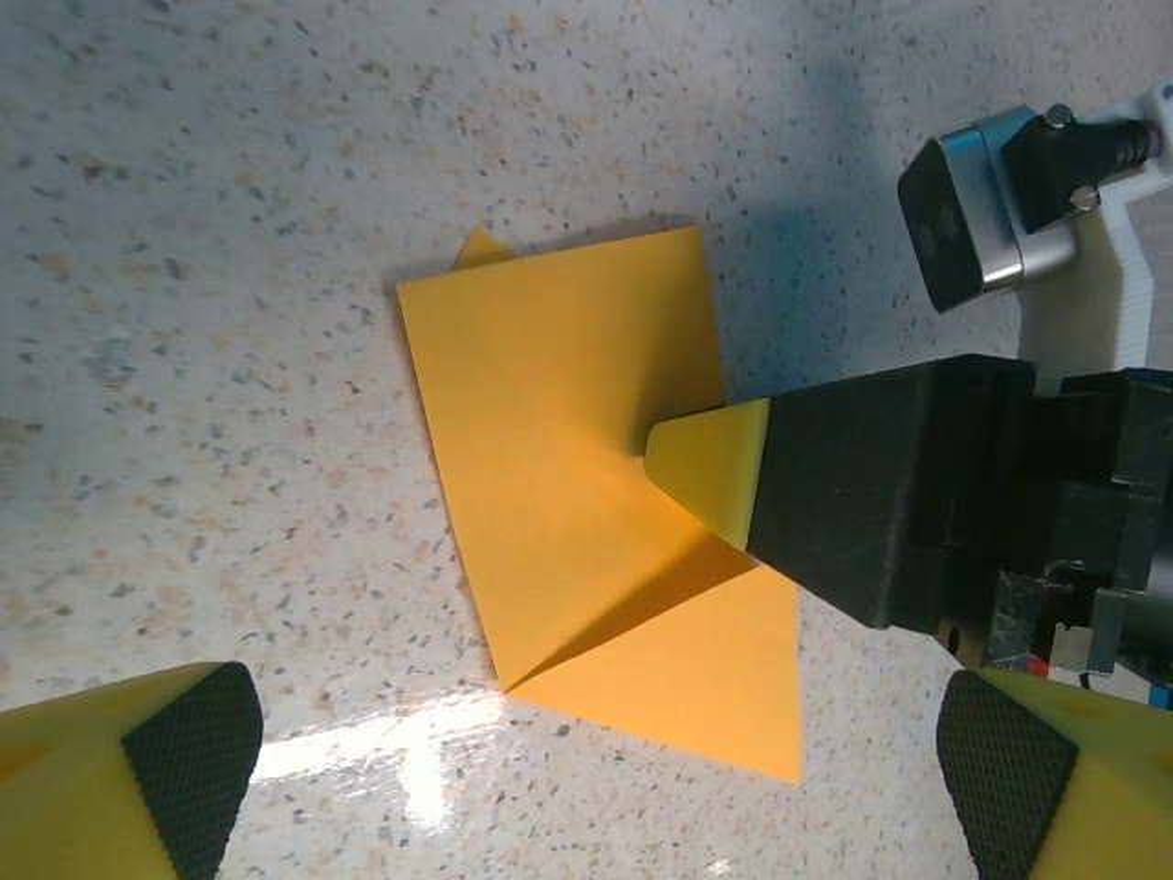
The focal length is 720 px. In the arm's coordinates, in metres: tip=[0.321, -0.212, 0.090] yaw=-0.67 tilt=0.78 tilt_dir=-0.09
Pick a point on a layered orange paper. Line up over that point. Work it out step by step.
Layered orange paper: pixel (625, 618)
Spot straight below the gripper: (366, 575)
Offset right in the picture ≈ 0.072 m
Offset up in the picture ≈ -0.023 m
Picture right, in the arm's axes = (cos(yaw), sin(yaw)) = (cos(-0.67), sin(-0.67)) = (0.784, -0.621)
Picture up, in the arm's axes = (-sin(yaw), cos(yaw)) = (0.621, 0.784)
Move = offset right × picture right + offset up × picture up = 0.072 × (0.784, -0.621) + (-0.023) × (0.621, 0.784) = (0.042, -0.063) m
Target = tip + move = (0.321, -0.212) + (0.042, -0.063) = (0.363, -0.275) m
Distance to move = √(0.042² + (-0.063)²) = 0.076 m
Lined up already (within 0.02 m)? 0.076 ≥ 0.02, so no
